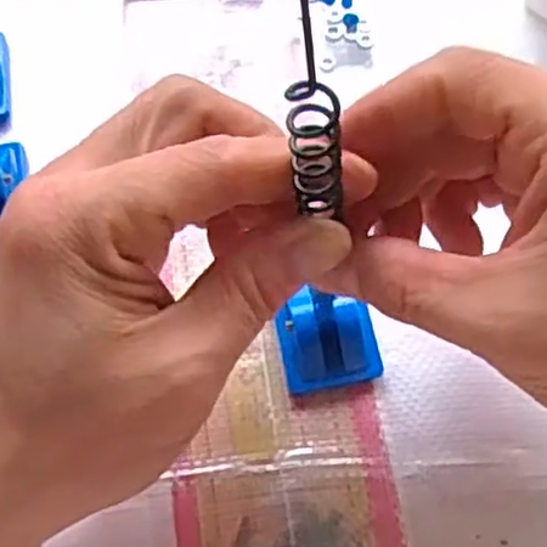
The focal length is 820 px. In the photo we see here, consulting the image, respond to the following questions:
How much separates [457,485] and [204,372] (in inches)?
4.65

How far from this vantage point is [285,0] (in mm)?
364

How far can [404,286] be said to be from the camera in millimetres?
216

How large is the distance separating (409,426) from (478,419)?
0.024 metres

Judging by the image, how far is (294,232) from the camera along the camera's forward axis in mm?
211

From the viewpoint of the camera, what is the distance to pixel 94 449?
19.5 centimetres

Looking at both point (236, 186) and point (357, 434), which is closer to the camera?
point (236, 186)

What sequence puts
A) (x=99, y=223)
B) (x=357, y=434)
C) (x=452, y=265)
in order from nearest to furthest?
(x=99, y=223) → (x=452, y=265) → (x=357, y=434)

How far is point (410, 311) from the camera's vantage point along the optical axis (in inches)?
8.53

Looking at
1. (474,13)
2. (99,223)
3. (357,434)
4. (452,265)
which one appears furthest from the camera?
(474,13)

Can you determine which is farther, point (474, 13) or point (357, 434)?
point (474, 13)

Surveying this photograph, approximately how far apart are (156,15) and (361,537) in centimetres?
23.7

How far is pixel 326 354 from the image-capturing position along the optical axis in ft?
0.938

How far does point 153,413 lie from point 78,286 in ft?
0.115

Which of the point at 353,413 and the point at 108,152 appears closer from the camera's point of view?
the point at 108,152

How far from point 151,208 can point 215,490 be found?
4.68 inches

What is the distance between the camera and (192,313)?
20.5 cm

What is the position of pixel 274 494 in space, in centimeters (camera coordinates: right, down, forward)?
(0.0, 7.4, 27.4)

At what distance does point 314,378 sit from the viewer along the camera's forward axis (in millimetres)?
288

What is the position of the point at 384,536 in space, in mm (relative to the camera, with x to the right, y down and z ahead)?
(36, 86, 267)

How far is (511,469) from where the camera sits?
0.902 ft

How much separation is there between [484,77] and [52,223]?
10.9cm

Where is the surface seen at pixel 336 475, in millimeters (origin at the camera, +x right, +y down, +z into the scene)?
(21, 68, 276)
